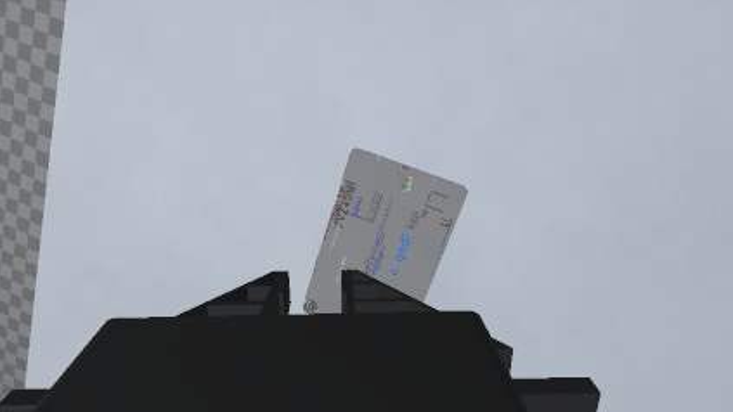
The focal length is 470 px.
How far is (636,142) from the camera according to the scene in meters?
0.187

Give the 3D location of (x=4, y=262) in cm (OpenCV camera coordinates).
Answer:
(-98.8, 15.4, 124.7)

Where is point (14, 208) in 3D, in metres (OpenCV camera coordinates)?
(-0.917, 0.007, 1.199)

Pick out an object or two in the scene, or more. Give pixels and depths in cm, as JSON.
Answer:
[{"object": "card", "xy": [383, 229], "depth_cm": 21.5}]

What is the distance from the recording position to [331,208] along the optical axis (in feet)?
0.720

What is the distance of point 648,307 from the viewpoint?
19.8 centimetres

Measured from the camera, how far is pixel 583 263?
200mm

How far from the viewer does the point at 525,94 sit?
192 mm

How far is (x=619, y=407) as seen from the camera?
210 millimetres

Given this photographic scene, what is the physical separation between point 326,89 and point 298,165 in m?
0.036

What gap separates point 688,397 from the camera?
20.2 centimetres

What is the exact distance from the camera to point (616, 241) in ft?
0.643

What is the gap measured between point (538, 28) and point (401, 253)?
0.106 metres
